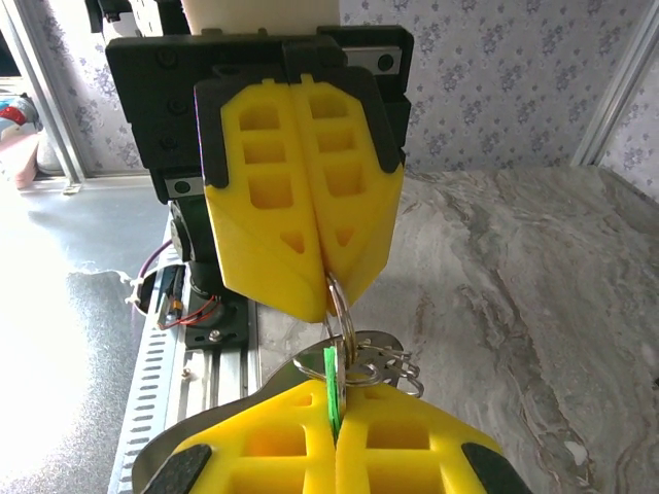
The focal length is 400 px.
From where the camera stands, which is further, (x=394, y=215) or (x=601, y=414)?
(x=601, y=414)

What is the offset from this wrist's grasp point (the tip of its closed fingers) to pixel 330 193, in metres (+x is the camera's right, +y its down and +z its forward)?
(-0.001, -0.049, 0.012)

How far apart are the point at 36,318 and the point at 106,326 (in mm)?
85

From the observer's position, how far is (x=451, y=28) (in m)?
0.665

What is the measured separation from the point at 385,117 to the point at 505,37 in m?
0.725

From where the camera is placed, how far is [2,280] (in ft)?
1.671

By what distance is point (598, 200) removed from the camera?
0.727 metres

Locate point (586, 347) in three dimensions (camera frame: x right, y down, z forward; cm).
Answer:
(30.2, 11.8, 47.0)

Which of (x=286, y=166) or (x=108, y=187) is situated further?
(x=108, y=187)

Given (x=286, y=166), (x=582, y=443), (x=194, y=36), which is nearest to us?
(x=286, y=166)

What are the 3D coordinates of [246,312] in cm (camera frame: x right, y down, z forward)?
(-10.1, 7.8, 48.2)

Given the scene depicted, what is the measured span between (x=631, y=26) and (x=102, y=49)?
0.901 meters

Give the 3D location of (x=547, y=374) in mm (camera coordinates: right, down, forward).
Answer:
(238, 140, 440)

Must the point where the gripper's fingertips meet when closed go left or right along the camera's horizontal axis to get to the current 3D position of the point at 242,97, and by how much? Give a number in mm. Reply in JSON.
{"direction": "left", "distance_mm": 25}

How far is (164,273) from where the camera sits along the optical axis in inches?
21.09

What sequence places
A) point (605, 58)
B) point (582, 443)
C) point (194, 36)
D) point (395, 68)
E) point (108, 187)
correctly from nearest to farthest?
point (194, 36) < point (395, 68) < point (582, 443) < point (108, 187) < point (605, 58)

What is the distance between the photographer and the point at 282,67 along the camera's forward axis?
12.1cm

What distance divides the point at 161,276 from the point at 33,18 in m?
0.408

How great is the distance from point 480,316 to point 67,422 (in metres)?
0.460

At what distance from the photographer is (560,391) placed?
0.424 m

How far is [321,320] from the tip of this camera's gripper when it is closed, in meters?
0.018

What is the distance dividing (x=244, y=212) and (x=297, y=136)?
0.027 metres

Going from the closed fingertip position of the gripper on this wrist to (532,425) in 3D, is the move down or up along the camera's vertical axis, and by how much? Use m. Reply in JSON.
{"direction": "down", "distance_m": 0.141}

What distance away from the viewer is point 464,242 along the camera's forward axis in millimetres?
613

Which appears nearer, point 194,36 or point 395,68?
point 194,36

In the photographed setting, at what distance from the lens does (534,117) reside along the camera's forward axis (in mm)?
805

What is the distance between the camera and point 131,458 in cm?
35.6
